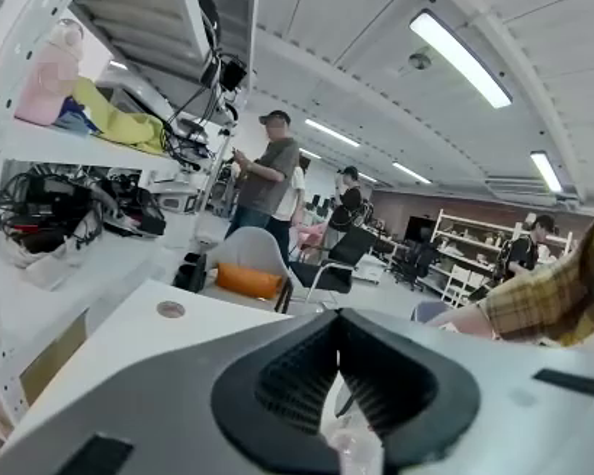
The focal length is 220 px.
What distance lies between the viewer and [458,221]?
4070 mm

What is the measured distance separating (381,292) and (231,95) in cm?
356.9

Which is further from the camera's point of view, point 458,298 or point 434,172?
point 434,172

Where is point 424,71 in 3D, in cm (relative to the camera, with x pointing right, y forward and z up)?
(140.4, 176.8, 185.8)

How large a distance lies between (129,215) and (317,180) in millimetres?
4647

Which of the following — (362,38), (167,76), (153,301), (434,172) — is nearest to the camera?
(153,301)

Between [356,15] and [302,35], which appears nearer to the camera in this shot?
[356,15]

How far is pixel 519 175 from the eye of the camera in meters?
2.694

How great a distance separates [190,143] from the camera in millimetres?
1333

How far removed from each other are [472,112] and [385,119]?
5.086 ft

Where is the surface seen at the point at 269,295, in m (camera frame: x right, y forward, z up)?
(-0.164, 1.298, -0.341)

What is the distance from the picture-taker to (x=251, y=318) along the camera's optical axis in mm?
538

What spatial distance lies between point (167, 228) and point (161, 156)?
26.24 inches

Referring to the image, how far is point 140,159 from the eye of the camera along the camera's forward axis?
0.543 metres

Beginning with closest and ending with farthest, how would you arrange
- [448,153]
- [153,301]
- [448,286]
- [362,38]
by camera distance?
[153,301]
[362,38]
[448,153]
[448,286]

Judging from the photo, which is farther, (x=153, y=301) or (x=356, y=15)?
(x=356, y=15)

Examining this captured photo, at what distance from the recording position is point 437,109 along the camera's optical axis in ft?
7.630

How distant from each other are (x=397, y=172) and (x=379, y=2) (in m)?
4.018

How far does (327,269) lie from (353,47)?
100.80 inches

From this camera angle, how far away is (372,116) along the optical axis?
11.049ft

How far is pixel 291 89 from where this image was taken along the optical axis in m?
3.562

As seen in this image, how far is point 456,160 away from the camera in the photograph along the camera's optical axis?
322.7cm

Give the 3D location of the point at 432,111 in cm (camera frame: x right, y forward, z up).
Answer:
(190.2, 241.9, 178.5)
